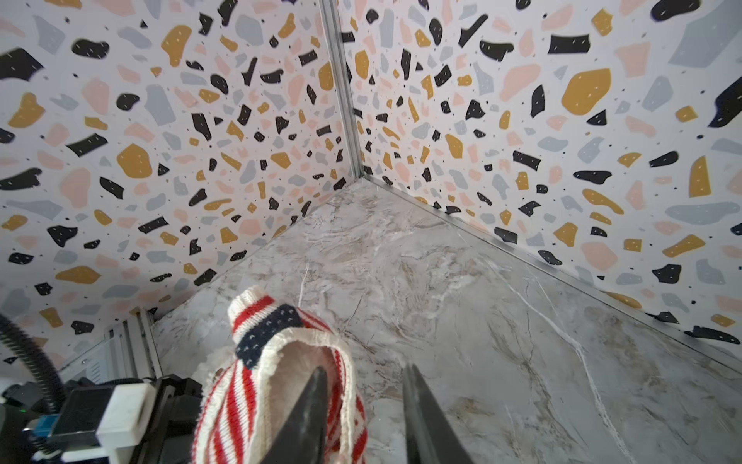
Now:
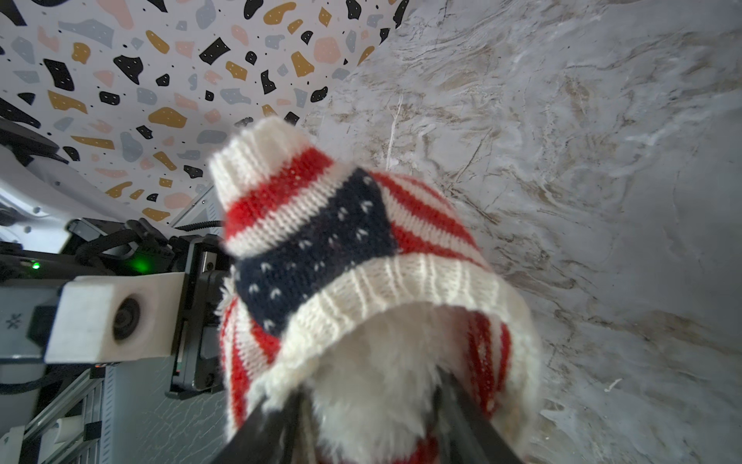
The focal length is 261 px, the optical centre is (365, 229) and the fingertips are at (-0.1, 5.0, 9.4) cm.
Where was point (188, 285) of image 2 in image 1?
[152, 413]
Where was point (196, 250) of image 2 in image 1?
[161, 385]
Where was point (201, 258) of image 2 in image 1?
[164, 391]
